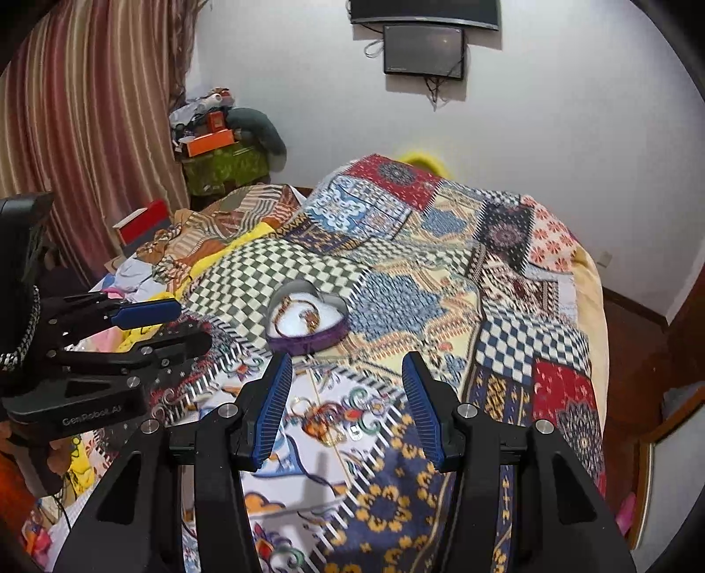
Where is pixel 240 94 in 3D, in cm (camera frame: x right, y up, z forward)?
(-72.0, 138.0, 144.3)

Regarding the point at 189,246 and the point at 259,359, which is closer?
the point at 259,359

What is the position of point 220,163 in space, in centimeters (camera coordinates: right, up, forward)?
(-71.9, 74.7, 134.8)

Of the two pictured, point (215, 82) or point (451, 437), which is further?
point (215, 82)

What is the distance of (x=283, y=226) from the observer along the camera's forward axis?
0.513m

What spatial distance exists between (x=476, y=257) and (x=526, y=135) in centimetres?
106.2

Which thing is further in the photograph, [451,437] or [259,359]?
[259,359]

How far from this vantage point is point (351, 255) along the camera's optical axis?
44.2 centimetres

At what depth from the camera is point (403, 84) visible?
1.064 meters

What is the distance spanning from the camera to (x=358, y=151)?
4.711 ft

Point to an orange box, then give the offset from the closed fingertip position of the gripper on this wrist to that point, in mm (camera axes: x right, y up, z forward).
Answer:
[210,141], offset (-758, 891, 1117)

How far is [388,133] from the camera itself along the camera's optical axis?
50.69 inches

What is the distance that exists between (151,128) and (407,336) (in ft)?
6.510

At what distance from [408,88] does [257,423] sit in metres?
1.501

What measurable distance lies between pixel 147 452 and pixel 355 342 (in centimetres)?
26.9

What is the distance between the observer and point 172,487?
5.0cm

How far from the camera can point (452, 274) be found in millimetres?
395

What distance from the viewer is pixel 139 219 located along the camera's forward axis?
0.959m

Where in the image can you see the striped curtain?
(87, 131)
